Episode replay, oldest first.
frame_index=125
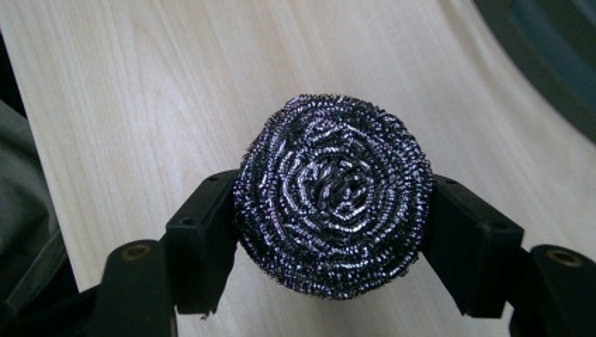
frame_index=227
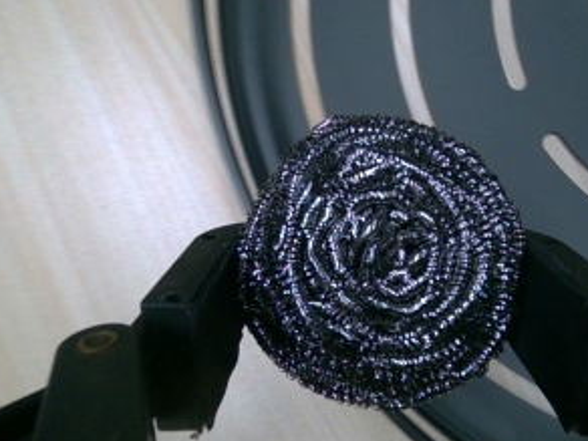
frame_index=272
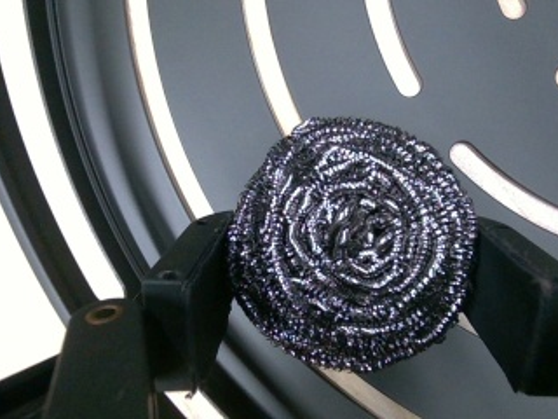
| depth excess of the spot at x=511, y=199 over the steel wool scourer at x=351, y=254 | 0.04 m |
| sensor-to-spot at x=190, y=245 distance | 0.08 m |
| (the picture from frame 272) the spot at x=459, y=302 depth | 0.07 m |
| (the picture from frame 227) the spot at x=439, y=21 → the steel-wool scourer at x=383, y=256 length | 0.13 m |
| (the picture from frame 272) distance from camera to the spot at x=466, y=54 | 0.12 m |
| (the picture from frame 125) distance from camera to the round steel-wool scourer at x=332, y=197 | 0.07 m |
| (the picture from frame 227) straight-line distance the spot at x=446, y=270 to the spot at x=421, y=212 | 0.01 m |
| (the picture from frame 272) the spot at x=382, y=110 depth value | 0.12 m |
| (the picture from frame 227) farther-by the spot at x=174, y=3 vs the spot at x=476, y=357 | 0.11 m |
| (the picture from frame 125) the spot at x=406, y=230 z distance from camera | 0.08 m |
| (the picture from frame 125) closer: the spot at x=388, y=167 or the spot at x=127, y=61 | the spot at x=388, y=167 |
